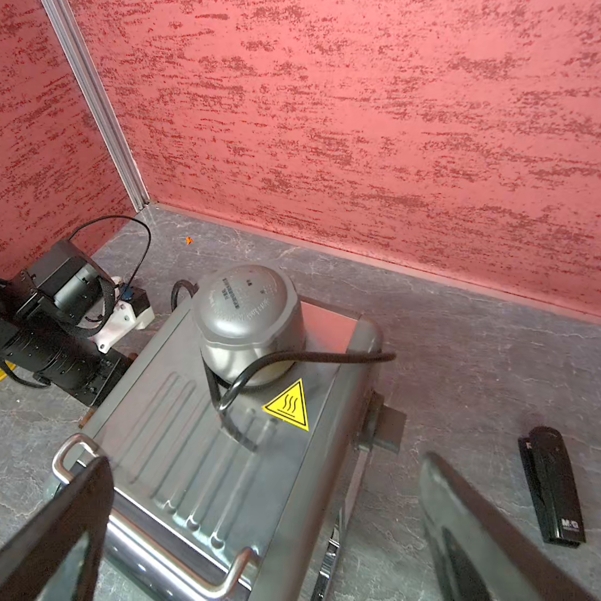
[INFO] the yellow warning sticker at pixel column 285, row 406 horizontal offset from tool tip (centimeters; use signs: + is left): -1.5
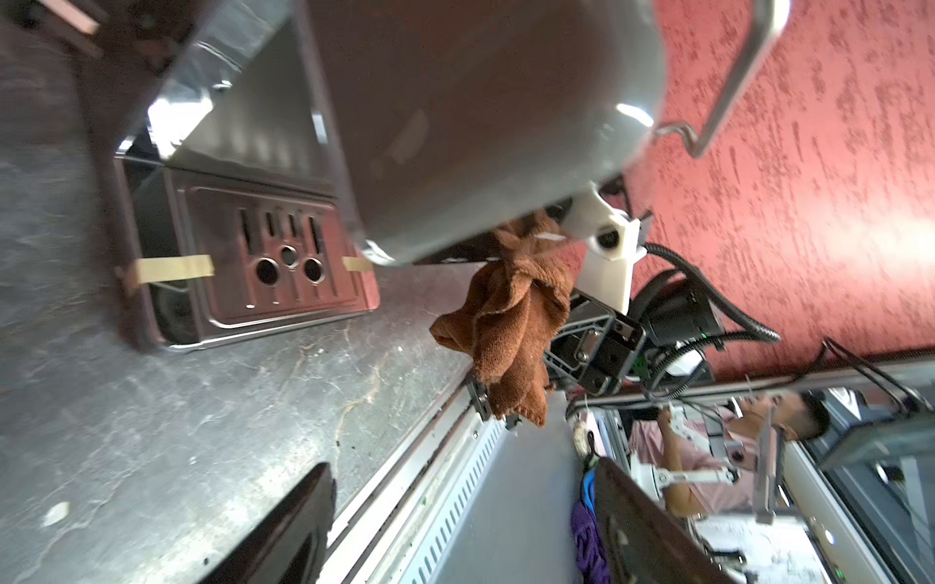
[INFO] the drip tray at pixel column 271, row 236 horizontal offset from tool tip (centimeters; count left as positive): +13.9
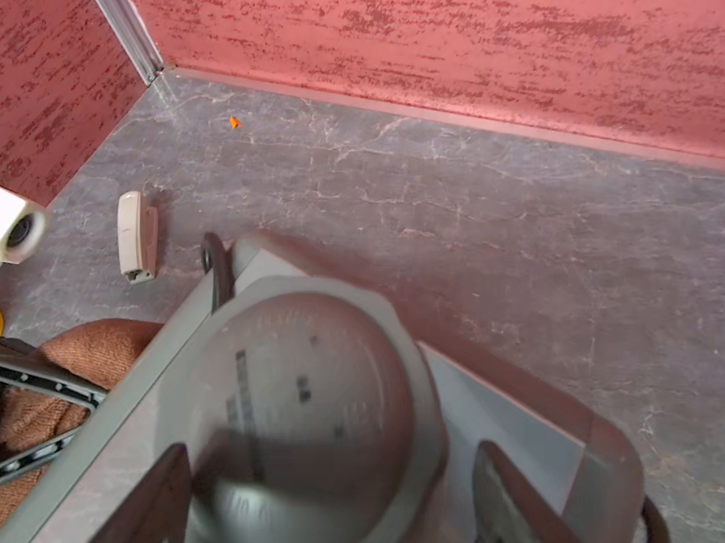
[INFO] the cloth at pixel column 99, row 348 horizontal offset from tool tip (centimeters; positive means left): +11.2
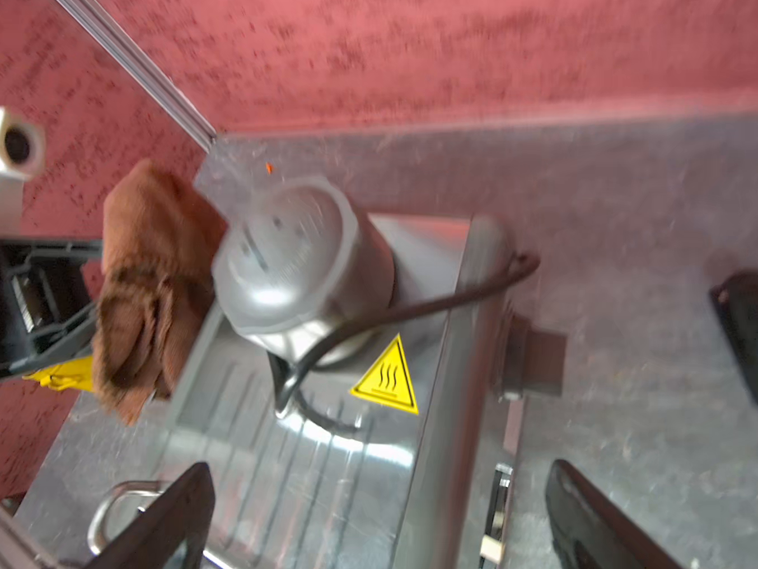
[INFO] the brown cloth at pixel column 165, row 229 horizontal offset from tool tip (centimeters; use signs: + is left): +11.3
